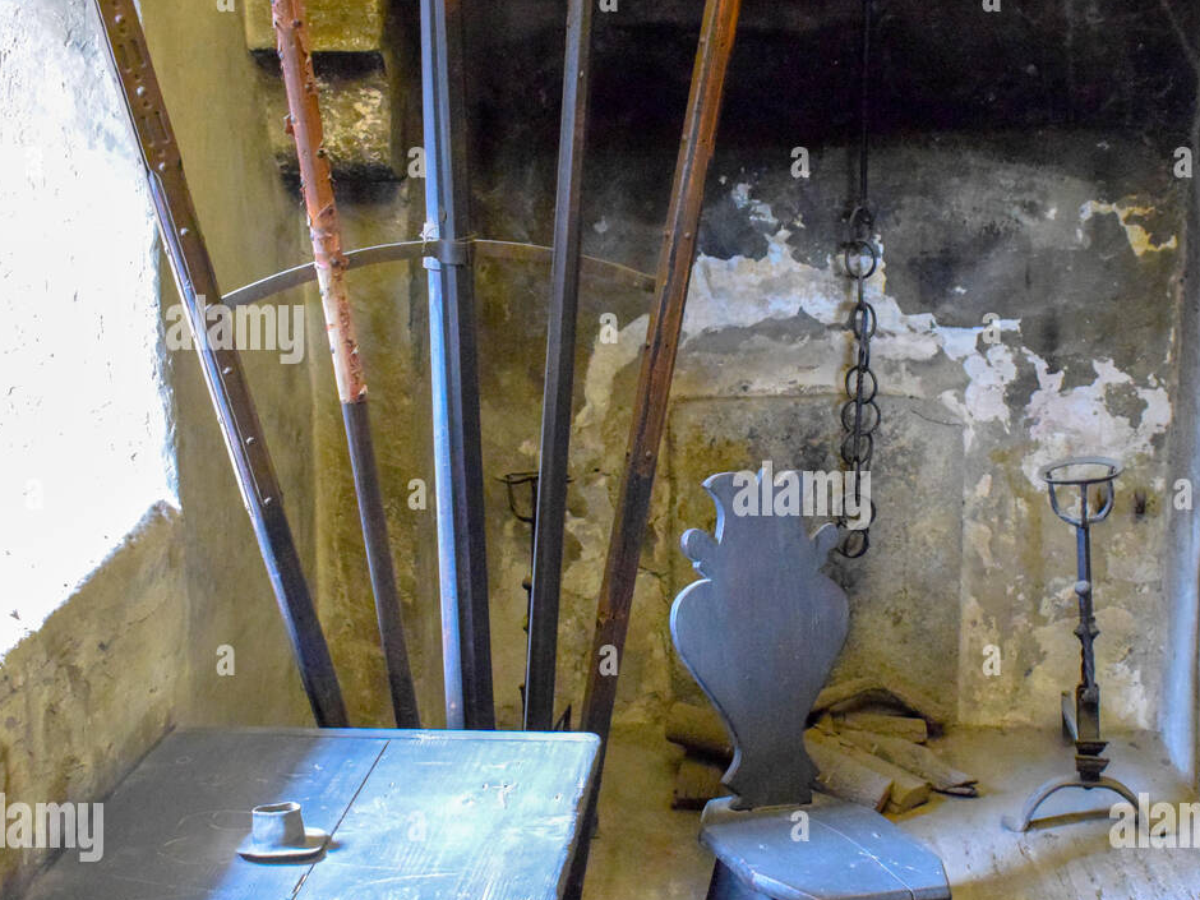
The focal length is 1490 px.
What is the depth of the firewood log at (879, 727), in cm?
401.6
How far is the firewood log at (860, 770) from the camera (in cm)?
370.5
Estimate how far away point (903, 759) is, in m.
3.867
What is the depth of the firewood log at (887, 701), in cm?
405.5
